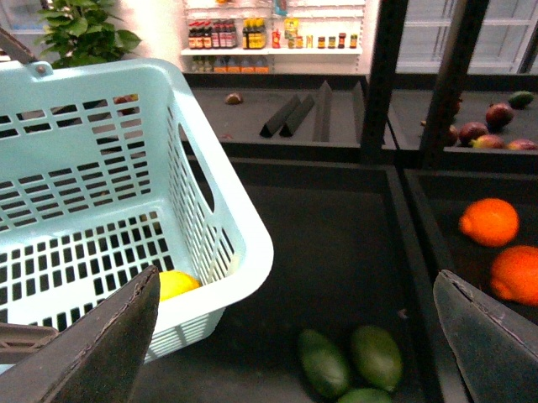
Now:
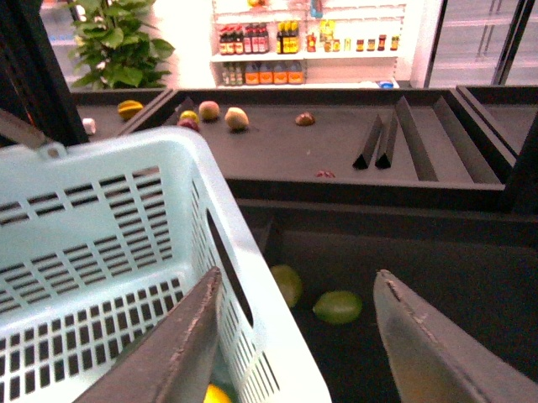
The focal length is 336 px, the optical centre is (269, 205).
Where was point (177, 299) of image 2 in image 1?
[155, 228]
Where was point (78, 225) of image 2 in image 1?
[63, 146]
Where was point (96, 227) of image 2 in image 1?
[79, 150]
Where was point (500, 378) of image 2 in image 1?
on the gripper
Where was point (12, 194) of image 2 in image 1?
[2, 107]
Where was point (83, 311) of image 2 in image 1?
[67, 237]
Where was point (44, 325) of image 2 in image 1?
[29, 250]
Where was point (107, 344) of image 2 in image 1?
[88, 262]
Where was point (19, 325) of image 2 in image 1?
[4, 249]
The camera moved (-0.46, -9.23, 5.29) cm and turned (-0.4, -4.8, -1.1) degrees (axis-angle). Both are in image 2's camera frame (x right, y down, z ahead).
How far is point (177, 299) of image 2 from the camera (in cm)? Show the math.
Same point in image 1: (155, 228)
Lens distortion: small
Corrected for the turn = (155, 228) rotated by (0.4, 4.8, 1.1) degrees = (185, 223)
Shift in y = 223 - 299 = -76 px
Pixels from centre = 223 - 205 = 18 px
Depth = (focal length * move down - pixels from centre * move ahead) / shift = (336 * (-9.23) - 18 * 5.29) / (-76) = (-3101.28 - 95.22) / (-76) = -3196.5 / (-76) = 42.1 cm
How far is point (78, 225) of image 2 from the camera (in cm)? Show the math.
Same point in image 1: (63, 146)
Lens distortion: small
Corrected for the turn = (63, 146) rotated by (0.4, 4.8, 1.1) degrees = (101, 143)
Shift in y = 143 - 225 = -82 px
Pixels from centre = 143 - 205 = -62 px
Depth = (focal length * move down - pixels from centre * move ahead) / shift = (336 * (-9.23) - (-62) * 5.29) / (-82) = (-3101.28 - (-327.98)) / (-82) = -2773.3 / (-82) = 33.8 cm
